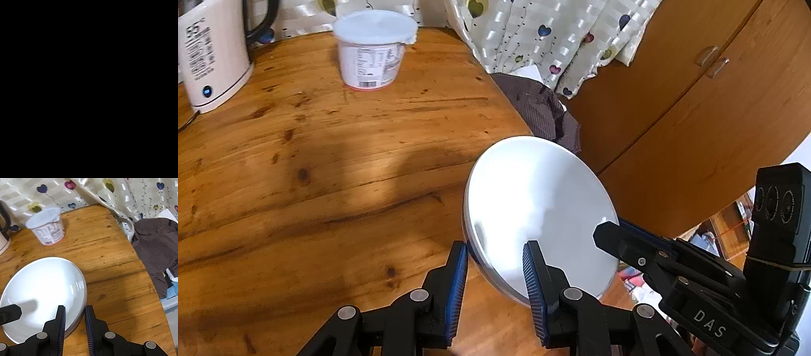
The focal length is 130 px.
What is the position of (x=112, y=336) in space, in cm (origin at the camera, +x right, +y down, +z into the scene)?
(1.6, 4.4, 7.6)

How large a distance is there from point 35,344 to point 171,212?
2.855 ft

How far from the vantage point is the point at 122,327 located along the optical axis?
0.678 feet

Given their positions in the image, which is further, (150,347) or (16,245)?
(16,245)

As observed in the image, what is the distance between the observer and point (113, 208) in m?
0.508

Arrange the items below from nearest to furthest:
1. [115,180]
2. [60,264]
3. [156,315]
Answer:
1. [60,264]
2. [156,315]
3. [115,180]

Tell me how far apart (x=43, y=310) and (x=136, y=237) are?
0.582 meters

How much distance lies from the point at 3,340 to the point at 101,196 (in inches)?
25.81

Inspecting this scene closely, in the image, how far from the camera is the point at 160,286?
0.535 meters

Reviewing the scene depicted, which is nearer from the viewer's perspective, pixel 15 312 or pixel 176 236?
pixel 15 312

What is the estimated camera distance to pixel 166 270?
0.577 meters

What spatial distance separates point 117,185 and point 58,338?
0.608 m

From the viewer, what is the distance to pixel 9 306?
0.407 ft

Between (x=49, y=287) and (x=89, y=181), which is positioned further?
(x=89, y=181)

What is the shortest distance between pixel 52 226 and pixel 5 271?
21.8cm

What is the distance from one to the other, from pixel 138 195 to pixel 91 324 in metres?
0.716

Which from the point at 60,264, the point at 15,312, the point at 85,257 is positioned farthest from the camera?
the point at 85,257

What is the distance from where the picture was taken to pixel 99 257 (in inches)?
12.93

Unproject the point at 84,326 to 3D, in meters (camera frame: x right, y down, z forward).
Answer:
(-0.006, 0.106, 0.223)

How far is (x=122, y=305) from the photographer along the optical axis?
0.772 feet

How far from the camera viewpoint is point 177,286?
1.762ft

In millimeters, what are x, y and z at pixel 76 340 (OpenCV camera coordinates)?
(-20, 129, 208)

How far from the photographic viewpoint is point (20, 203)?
499 mm
